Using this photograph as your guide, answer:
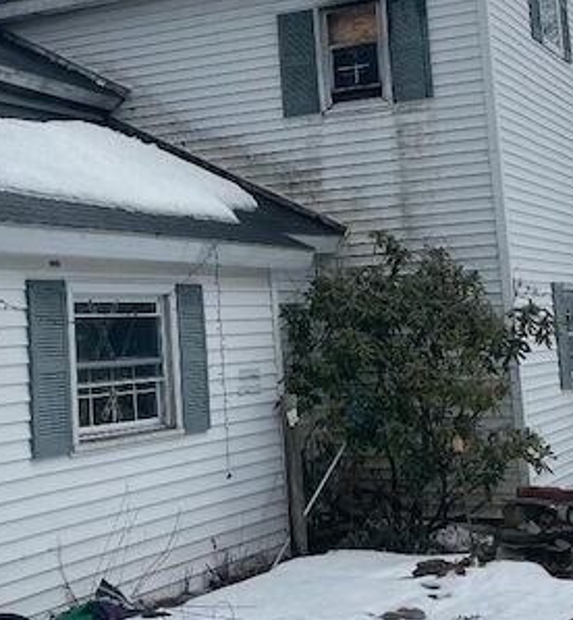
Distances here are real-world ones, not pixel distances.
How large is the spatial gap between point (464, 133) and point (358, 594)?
501 centimetres

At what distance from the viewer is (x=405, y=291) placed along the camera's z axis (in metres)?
10.4

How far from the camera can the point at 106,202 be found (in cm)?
900

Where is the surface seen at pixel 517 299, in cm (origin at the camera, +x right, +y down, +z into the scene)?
(225, -12, 1141)

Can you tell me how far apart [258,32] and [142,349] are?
452 centimetres

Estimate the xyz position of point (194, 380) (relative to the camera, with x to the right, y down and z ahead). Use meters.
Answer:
(-0.77, 0.57, 9.47)

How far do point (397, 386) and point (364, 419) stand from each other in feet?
1.44

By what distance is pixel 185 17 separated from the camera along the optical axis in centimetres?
1247

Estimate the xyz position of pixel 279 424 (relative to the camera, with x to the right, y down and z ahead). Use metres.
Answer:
(-0.08, 1.05, 10.80)

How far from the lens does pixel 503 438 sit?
1066 centimetres

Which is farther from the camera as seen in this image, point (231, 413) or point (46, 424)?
point (231, 413)

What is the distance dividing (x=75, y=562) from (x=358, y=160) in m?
5.49

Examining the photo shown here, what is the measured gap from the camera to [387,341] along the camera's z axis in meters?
10.3

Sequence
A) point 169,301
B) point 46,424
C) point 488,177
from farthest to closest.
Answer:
point 488,177 → point 169,301 → point 46,424

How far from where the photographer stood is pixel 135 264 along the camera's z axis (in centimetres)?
888

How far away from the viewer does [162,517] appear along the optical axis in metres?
8.99

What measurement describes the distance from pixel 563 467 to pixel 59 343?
6.45 metres

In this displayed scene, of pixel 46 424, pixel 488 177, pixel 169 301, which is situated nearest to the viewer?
pixel 46 424

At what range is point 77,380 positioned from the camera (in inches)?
334

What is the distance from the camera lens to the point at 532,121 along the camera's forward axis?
12380mm

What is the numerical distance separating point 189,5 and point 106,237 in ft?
17.2

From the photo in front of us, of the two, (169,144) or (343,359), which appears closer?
(343,359)
